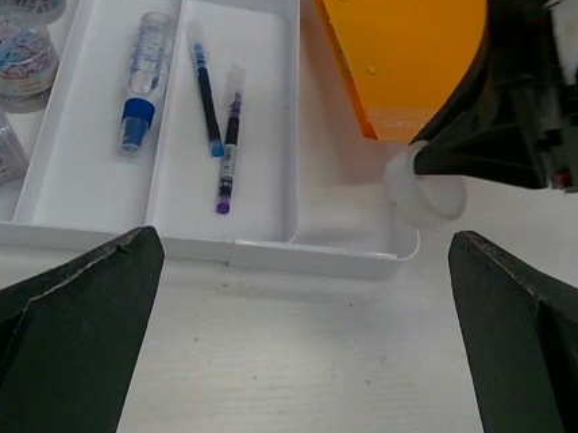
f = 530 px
For this image, determine the depth of the tray near (264, 251). I need it in centimeters. Format: JSON
Answer:
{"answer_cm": 36.8}
does the camera sit more than 90 cm from the blue cap near (138, 111)
Format: JSON
Answer:
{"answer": false}
Find the distance between the orange clip file near (400, 37) and the camera. I need it in centimeters. Format: JSON
Answer:
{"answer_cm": 46.8}
What depth would a depth sensor at the camera report for the point at (249, 58)? I need it in centimeters. Format: JSON
Answer:
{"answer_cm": 47.8}
At what distance from the camera does the point at (301, 157) appear? I need it in centimeters. Format: JSON
Answer:
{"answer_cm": 44.6}
How much farther into the scene does the point at (118, 151) lie than the point at (484, 343)? I need it in centimeters. Format: JSON
Answer:
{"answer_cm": 29.3}
So which is further, the point at (203, 283) or the point at (457, 119)? Format: JSON
Answer:
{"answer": "point at (203, 283)"}
What distance separates the point at (444, 65) from the camera? I need it in centimeters. Format: JSON
Answer:
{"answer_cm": 47.2}
